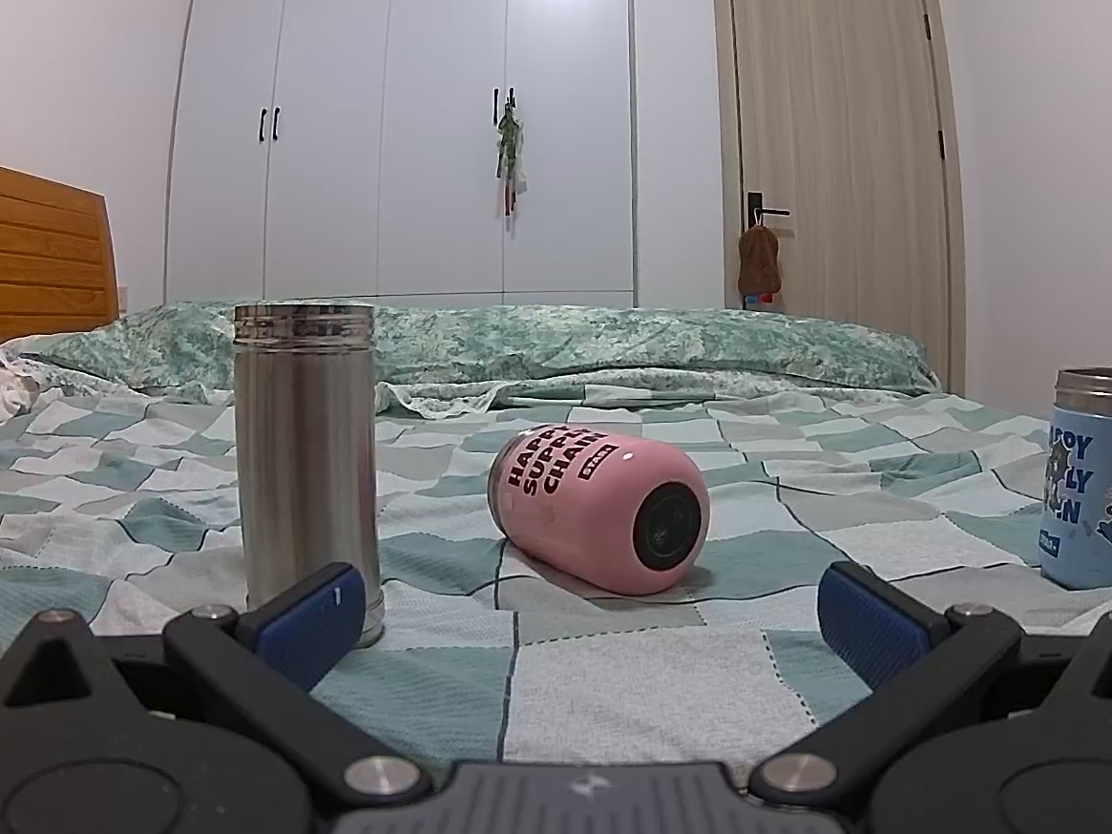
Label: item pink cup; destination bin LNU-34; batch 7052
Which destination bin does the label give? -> LNU-34
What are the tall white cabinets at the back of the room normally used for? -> Storing clothes and belongings
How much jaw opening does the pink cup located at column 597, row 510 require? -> ~0.074 m
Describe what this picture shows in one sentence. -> A gripper faces a bed with a checkered sheet, where a steel cup and a blue cup stand and a pink cup lies on its side, with white wardrobes and a wooden door behind.
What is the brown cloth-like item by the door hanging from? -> The door handle
